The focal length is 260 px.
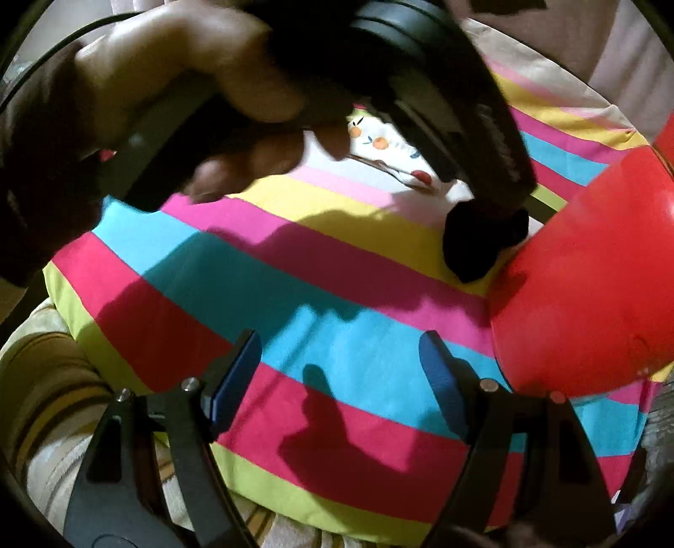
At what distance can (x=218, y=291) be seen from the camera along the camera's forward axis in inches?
7.05

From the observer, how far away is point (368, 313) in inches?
6.88

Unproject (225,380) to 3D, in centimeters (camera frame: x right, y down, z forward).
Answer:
(-4.0, 4.1, 7.7)

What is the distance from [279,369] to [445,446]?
12.3 centimetres

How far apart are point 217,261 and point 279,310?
6.7cm

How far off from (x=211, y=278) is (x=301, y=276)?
2.83 inches

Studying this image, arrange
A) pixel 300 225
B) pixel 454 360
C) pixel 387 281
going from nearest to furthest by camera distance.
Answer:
pixel 454 360
pixel 387 281
pixel 300 225

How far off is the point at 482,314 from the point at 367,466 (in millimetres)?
135

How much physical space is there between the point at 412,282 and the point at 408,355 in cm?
5.5

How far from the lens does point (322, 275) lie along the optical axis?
188 millimetres

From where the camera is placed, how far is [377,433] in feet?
0.447

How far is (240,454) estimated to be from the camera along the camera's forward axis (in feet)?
0.409

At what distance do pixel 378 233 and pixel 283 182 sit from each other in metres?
0.102

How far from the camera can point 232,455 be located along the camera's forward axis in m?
0.124

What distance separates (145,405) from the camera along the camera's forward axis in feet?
0.199

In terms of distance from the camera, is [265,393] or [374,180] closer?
[265,393]

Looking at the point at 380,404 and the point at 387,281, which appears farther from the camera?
the point at 387,281

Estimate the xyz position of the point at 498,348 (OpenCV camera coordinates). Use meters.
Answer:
(0.106, 0.057, 0.144)

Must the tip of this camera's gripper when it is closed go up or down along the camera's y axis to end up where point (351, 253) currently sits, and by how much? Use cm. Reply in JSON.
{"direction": "up", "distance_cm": 4.4}

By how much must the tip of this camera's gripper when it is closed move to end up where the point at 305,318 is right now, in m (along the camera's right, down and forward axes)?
(-0.025, 0.001, 0.043)

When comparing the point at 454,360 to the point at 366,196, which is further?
the point at 366,196

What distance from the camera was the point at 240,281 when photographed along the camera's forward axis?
184mm

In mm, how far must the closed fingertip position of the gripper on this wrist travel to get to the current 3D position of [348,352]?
39

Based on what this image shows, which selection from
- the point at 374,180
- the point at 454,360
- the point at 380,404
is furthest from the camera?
the point at 374,180

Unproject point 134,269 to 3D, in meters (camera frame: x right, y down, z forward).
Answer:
(-0.190, 0.006, 0.185)

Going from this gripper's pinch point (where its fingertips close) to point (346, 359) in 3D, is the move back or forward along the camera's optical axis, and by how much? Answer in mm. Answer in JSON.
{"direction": "forward", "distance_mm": 31}

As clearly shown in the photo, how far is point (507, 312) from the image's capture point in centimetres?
14.0
